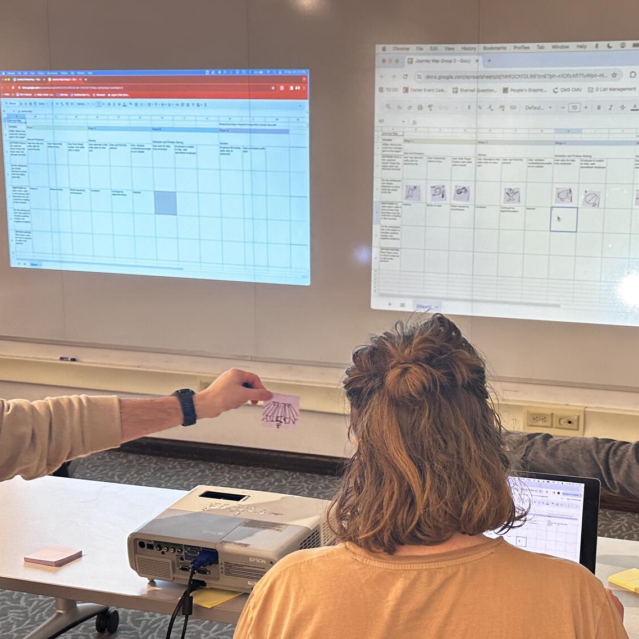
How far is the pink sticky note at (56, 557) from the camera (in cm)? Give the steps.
Edges: (25, 556), (80, 556)
True span ≈ 11.7 cm
Span in pixels = 80 - 25 = 55 px
Focal length ≈ 880 px
Distance = focal length * true span / span in pixels = 880 * 11.7 / 55 = 187.2 cm
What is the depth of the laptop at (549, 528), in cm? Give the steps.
Edges: (498, 532), (598, 531)
True span ≈ 19.2 cm
Span in pixels = sqrt((598 - 498)^2 + (532 - 531)^2) = 100 px
Distance = focal length * true span / span in pixels = 880 * 19.2 / 100 = 169.0 cm
